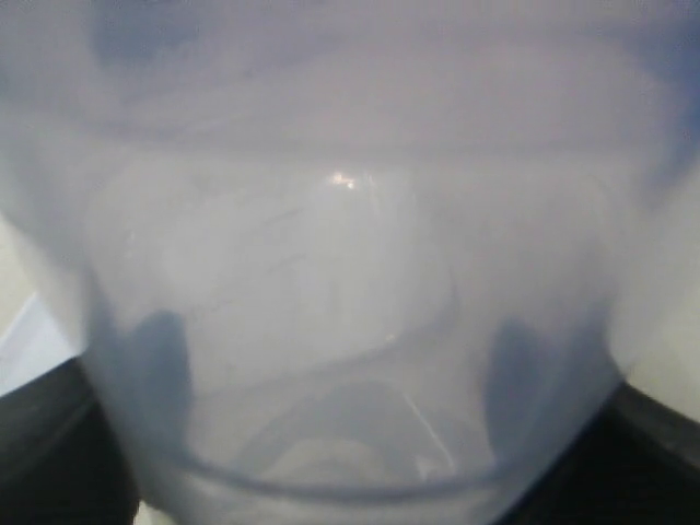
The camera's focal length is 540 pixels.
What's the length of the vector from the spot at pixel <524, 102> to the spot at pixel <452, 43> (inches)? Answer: I'd say 2.1 in.
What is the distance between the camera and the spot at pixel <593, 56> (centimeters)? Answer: Estimated at 30.7 cm.
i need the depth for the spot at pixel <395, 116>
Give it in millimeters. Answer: It's 293 mm away.
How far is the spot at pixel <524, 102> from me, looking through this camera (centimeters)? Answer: Looks like 29.8 cm.
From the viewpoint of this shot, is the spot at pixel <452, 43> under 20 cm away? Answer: no
